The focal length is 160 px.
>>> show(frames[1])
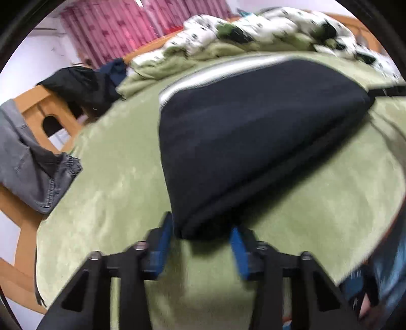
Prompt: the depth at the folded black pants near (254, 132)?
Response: 12.2 cm.

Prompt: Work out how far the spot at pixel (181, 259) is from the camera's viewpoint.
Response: 12.1 cm.

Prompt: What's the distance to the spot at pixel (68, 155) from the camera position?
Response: 38.5 cm.

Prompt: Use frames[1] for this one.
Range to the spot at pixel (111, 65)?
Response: 70.1 cm.

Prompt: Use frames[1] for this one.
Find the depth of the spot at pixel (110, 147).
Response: 34.1 cm.

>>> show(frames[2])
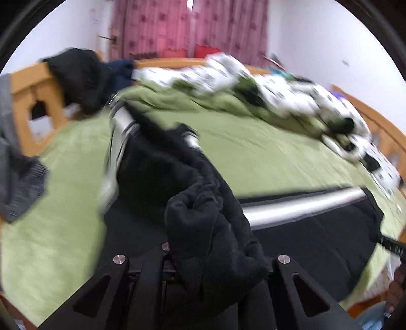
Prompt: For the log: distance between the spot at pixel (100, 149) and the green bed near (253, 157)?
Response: 47.8 cm.

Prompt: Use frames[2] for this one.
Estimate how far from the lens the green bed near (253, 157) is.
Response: 44.1 cm.

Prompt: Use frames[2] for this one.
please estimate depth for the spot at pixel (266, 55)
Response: 175.4 cm.

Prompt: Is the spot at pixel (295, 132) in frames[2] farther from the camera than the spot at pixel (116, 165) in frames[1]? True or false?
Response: True.

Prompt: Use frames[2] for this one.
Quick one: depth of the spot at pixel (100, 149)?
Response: 42.4 cm.

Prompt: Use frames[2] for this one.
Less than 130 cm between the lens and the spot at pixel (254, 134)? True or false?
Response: True.

